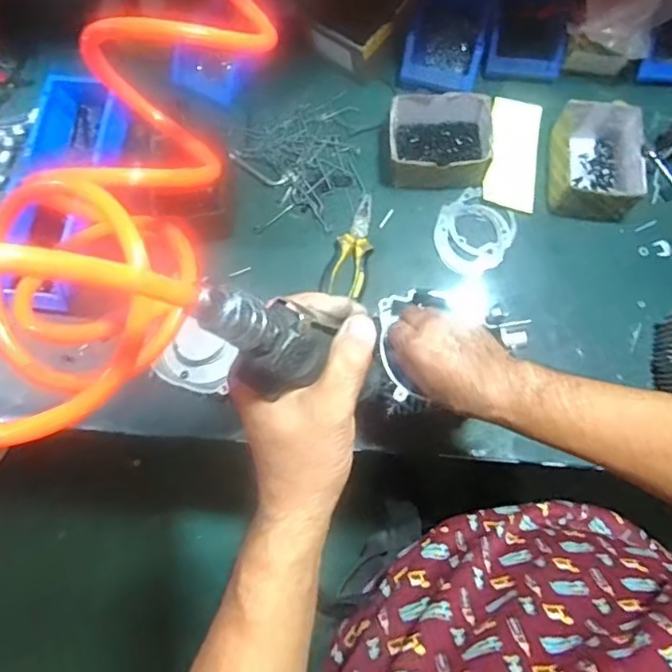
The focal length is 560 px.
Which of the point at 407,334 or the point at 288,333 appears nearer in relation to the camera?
the point at 288,333

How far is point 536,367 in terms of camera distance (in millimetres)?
501

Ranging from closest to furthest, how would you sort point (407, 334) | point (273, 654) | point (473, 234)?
point (273, 654), point (407, 334), point (473, 234)

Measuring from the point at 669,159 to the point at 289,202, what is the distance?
1.959 ft

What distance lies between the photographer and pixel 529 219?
82.1 centimetres

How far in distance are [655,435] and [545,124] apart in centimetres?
62.4

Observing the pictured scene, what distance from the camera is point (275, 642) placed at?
1.155 feet

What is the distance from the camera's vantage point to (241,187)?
2.817ft

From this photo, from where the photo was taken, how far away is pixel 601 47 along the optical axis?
2.386 feet

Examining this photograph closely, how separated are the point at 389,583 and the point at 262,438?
0.177 metres

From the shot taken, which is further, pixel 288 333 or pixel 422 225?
pixel 422 225

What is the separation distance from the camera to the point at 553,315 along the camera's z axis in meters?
0.798

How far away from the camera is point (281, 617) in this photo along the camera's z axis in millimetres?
353

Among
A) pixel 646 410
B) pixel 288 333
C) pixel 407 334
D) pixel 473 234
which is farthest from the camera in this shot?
pixel 473 234

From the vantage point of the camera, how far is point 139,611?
1.540 metres

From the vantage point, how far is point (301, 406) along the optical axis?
33.9 centimetres

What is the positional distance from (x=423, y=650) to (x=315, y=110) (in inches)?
29.59

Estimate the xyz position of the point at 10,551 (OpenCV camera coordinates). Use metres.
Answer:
(-0.794, 0.496, 1.552)

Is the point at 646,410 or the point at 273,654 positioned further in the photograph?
the point at 646,410

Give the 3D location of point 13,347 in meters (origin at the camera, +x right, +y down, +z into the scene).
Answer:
(-0.185, 0.001, 0.338)

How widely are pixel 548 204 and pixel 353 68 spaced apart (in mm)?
373

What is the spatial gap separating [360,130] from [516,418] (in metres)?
0.543

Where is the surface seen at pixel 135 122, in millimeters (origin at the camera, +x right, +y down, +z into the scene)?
(-312, -339, 832)
